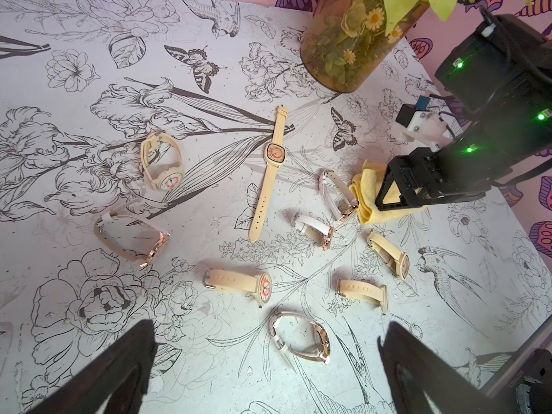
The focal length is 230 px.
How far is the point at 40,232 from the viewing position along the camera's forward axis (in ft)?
0.725

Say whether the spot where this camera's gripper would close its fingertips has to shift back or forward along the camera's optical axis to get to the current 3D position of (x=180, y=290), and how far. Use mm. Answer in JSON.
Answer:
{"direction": "forward", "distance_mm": 152}

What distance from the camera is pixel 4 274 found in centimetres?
20.2

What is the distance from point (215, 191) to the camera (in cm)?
29.8

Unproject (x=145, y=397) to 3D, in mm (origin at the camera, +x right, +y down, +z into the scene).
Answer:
(-118, 161, 209)

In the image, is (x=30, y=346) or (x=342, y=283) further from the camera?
(x=342, y=283)

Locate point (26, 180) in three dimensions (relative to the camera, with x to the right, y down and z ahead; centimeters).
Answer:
(-25.7, -2.5, 23.1)

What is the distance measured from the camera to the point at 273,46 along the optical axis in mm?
437

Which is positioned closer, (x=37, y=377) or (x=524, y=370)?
(x=37, y=377)

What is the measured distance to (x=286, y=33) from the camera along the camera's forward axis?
1.524ft

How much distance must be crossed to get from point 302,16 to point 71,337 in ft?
2.077

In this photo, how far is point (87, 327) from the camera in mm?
211

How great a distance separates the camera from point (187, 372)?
226 mm

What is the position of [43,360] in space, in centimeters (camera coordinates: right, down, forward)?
(-19.8, 12.2, 19.3)

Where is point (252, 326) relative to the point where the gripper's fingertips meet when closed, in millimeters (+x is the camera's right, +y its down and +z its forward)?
(-25, 75, 164)

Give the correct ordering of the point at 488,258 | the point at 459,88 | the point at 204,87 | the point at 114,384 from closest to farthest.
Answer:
the point at 114,384, the point at 459,88, the point at 204,87, the point at 488,258

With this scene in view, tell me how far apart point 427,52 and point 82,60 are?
786 mm

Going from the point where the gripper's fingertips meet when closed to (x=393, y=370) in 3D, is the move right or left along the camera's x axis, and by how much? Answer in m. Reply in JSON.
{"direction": "right", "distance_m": 0.047}

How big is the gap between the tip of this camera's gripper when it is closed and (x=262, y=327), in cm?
18.6

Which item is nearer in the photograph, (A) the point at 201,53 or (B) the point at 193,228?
(B) the point at 193,228

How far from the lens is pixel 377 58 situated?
0.398 meters

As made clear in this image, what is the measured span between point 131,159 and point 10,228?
0.404ft

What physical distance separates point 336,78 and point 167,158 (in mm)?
330

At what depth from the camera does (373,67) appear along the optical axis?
420mm

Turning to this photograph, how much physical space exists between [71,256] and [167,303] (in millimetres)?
102

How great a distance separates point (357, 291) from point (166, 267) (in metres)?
0.221

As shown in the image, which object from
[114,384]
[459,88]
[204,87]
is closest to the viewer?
[114,384]
